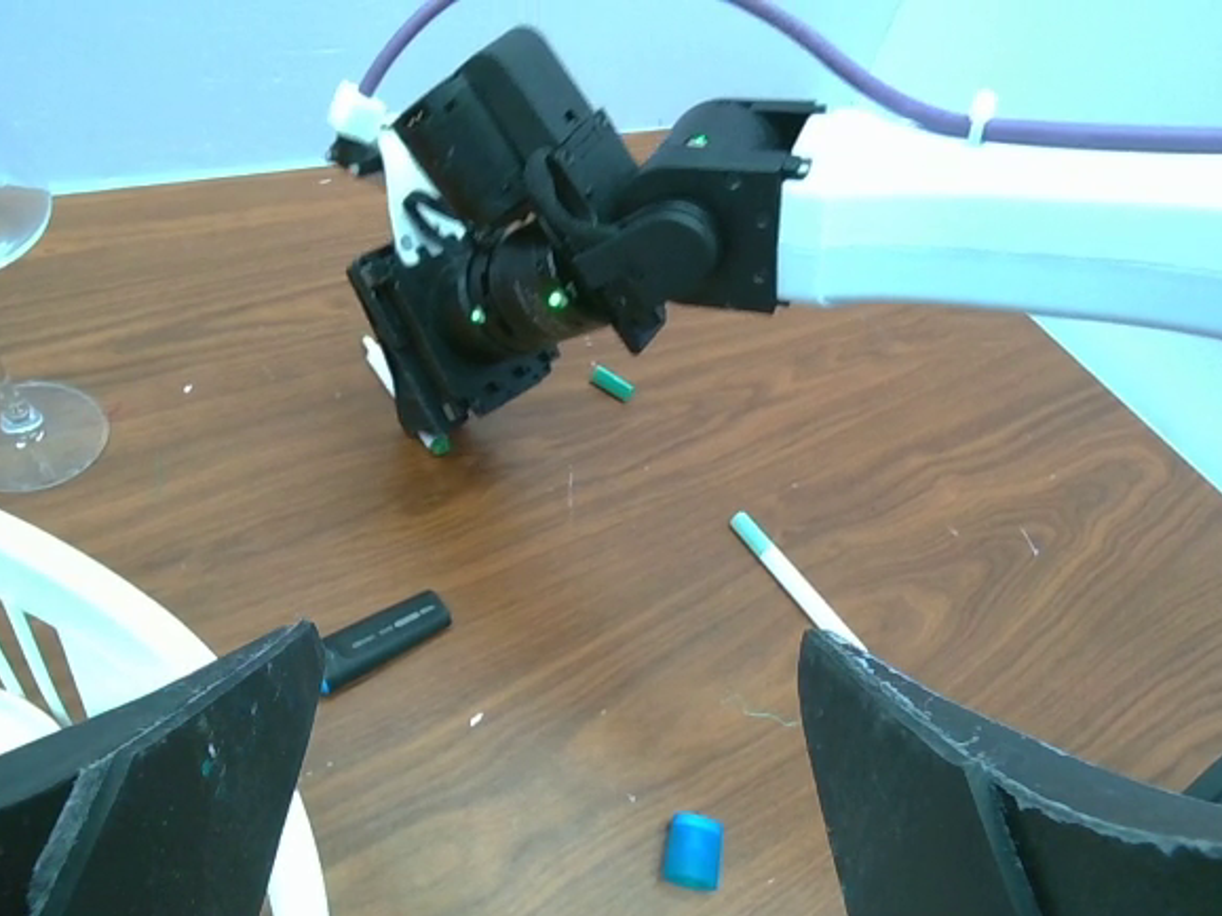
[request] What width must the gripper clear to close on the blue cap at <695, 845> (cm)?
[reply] 2.7cm
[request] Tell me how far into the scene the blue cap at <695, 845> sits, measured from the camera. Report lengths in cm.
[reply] 39.2cm
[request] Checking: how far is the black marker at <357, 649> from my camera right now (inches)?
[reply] 16.1in
